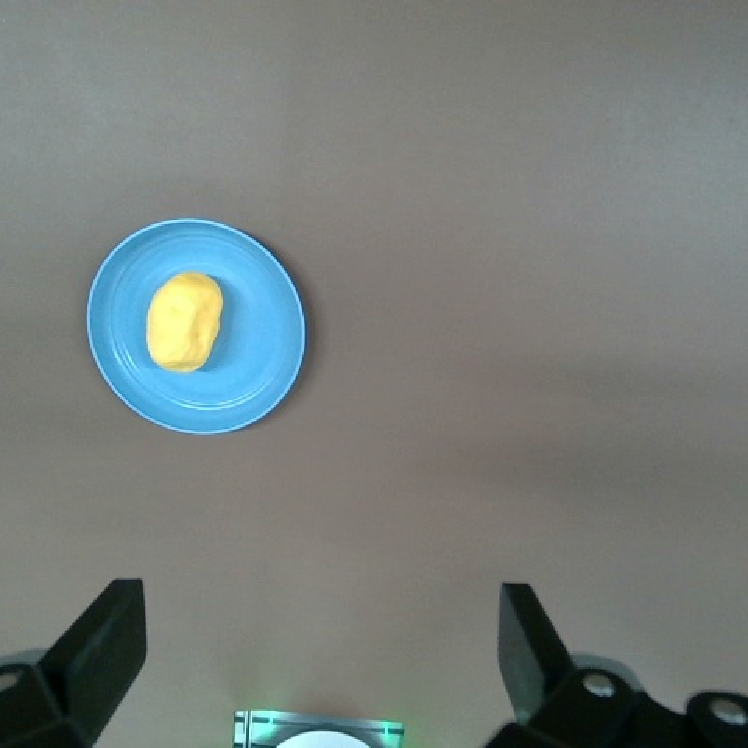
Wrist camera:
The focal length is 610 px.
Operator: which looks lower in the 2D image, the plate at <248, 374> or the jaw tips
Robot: In the 2D image, the jaw tips appear lower than the plate at <248, 374>.
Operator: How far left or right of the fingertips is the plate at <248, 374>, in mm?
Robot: 100 millimetres to the left, approximately.
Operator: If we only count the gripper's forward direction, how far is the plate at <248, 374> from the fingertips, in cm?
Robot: That'd be 42 centimetres.
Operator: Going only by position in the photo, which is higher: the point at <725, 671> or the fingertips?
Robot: The fingertips are higher in the photo.
